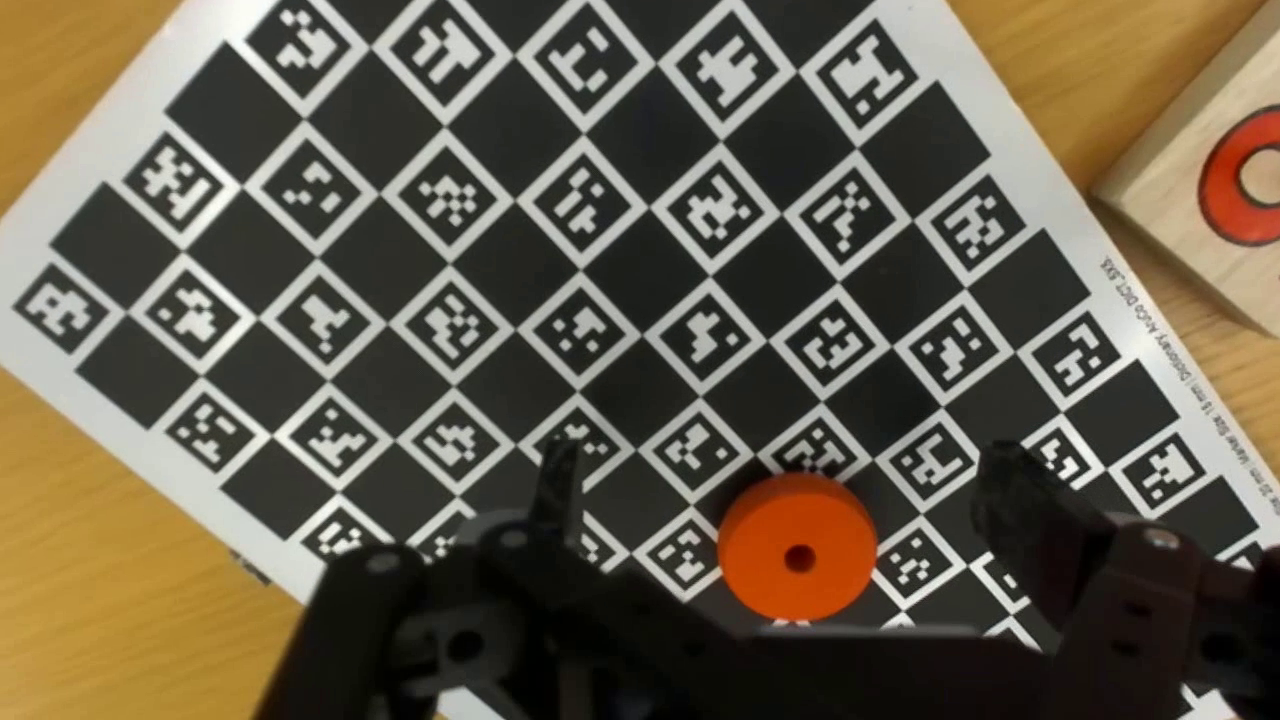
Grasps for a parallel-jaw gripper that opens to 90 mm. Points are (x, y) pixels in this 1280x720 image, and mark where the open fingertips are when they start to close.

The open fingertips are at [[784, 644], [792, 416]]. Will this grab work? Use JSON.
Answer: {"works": true}

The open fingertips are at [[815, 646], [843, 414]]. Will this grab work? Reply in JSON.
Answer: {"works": true}

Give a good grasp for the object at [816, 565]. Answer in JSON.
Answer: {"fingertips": [[678, 575], [911, 495]]}

